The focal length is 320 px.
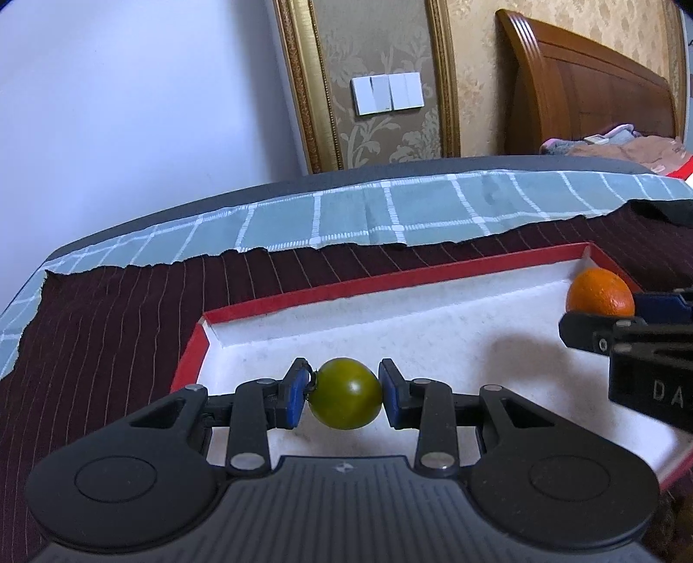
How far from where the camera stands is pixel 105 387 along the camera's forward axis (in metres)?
0.216

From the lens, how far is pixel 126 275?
35.0 centimetres

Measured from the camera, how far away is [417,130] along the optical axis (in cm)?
72.2

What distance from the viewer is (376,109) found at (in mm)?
656

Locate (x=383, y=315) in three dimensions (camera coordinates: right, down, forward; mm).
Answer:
(28, 19, 228)

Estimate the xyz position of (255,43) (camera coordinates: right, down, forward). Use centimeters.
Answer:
(-20.1, -55.8, 56.2)

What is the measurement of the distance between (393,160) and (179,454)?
79.4 cm

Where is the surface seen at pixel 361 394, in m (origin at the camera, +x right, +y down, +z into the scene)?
(0.007, 0.043, 0.126)

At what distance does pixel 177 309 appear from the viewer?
27.8 cm

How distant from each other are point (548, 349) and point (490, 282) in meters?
0.067

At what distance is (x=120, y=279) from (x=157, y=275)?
6.9 centimetres

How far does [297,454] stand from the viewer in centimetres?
16.3

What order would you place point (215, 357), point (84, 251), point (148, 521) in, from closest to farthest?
point (148, 521)
point (215, 357)
point (84, 251)

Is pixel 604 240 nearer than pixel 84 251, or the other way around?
pixel 604 240

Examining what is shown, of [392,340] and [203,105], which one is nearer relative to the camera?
[392,340]

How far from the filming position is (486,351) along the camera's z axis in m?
0.195

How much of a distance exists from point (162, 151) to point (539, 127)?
100.1 cm

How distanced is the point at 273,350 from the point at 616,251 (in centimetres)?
34.3

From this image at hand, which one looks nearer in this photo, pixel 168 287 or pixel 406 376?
pixel 406 376

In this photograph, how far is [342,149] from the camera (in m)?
0.695

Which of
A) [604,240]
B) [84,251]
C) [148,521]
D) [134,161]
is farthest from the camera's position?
[134,161]

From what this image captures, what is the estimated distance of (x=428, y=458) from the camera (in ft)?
0.202

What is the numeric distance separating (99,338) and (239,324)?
7.42 inches
